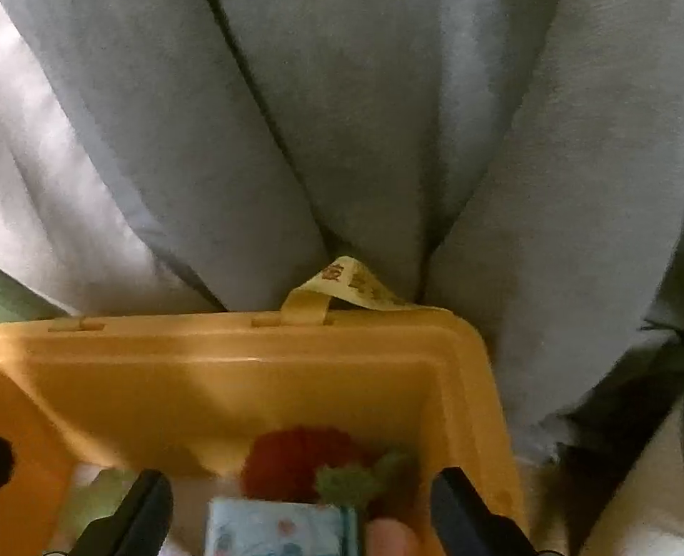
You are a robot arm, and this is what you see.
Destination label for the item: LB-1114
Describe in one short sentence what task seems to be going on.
The gripper is over an open bin of assorted items, perhaps to pick something up or put something in, but the photo alone doesn't show which.
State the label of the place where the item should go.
LB-1114
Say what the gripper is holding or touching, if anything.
The gripper doesn't appear to be holding anything; its two dark fingers are apart.
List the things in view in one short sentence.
There is an orange-yellow bin holding a red item, a green item, a pale blue patterned item and a few others, with a yellow ribbon on its rim, grey curtain-like fabric behind it and dark gripper fingers.
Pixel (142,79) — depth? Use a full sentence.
Pixel (142,79) lies at roughly 13.5 centimetres from the camera.
